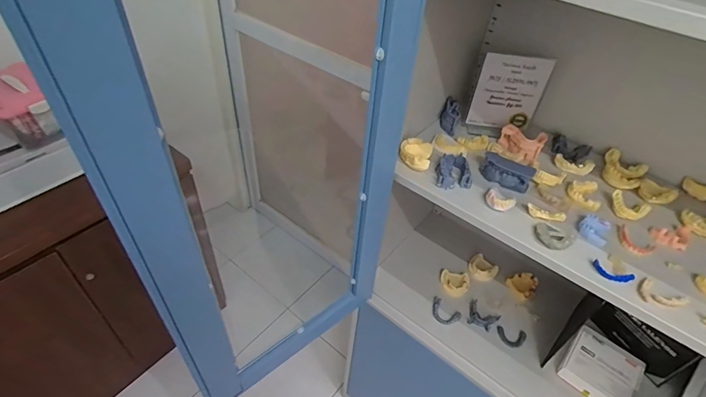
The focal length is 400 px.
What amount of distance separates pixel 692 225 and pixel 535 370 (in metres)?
0.437

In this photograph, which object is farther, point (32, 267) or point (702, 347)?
point (32, 267)

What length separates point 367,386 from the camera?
1.416 metres

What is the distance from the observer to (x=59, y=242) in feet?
3.324

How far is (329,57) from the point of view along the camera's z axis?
1.825 meters

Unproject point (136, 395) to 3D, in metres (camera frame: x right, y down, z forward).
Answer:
(-0.803, 0.729, 1.489)

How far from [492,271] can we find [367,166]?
0.567m

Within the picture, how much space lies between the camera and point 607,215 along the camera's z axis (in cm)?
70.4

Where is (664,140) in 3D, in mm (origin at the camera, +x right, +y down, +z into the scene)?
(572, -106, 743)

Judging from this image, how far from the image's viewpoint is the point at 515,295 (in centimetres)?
102.0

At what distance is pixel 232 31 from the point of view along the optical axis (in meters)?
1.492

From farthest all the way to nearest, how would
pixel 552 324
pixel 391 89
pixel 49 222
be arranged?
pixel 49 222 > pixel 552 324 > pixel 391 89

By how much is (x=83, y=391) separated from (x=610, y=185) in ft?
5.486

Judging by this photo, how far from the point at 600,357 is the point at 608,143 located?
462mm

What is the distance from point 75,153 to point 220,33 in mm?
705

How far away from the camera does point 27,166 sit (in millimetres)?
1038

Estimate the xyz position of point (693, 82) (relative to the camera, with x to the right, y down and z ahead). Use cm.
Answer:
(57.1, -19.5, 67.8)

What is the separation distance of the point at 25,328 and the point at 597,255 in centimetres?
138.7

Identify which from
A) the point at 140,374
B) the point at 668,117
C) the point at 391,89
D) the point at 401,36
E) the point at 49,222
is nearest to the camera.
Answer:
the point at 401,36

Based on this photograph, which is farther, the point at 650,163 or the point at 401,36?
the point at 650,163

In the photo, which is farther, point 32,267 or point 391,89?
point 32,267

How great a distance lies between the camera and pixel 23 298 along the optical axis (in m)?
1.035

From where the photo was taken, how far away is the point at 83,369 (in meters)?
1.327
